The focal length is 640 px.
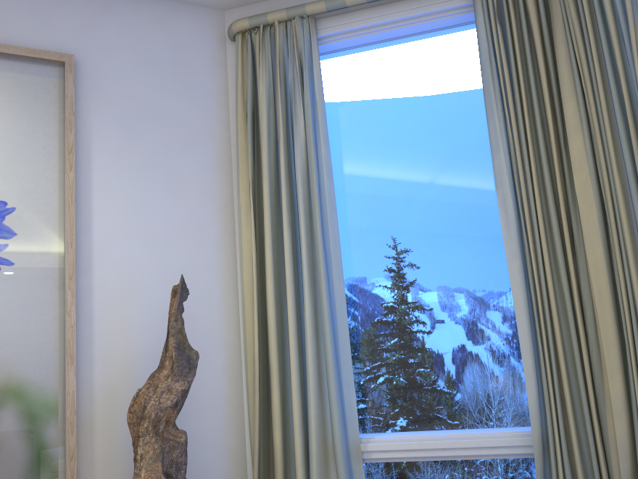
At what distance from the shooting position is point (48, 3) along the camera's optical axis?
2.29m

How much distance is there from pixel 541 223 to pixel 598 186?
199 mm

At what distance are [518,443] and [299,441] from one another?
0.70 metres

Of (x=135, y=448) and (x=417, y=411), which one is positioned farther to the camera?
(x=417, y=411)

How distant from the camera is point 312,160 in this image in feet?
7.54

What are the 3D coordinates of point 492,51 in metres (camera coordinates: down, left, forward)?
(-0.64, -0.59, 2.22)

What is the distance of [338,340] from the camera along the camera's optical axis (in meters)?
2.21

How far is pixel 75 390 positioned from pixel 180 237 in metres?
0.63

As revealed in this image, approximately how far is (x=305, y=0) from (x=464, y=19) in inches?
24.1

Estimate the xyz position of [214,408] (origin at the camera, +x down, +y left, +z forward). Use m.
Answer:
(0.60, 0.37, 2.24)

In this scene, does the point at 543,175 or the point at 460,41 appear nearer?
the point at 543,175

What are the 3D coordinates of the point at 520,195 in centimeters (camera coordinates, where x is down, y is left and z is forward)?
(-14, -67, 213)

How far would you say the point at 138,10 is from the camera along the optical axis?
8.00ft

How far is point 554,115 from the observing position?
2.15 m

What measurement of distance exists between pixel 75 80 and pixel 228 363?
1.14 meters

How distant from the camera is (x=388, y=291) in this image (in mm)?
2299

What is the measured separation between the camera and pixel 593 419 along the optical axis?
1932 millimetres

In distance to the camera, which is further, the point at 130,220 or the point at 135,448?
the point at 130,220

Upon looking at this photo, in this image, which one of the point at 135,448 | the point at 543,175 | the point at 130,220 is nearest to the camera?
the point at 135,448

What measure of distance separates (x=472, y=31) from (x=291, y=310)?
121cm

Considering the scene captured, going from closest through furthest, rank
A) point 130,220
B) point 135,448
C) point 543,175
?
point 135,448 < point 543,175 < point 130,220

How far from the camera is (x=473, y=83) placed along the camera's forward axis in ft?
7.70

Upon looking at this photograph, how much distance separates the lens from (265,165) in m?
2.34
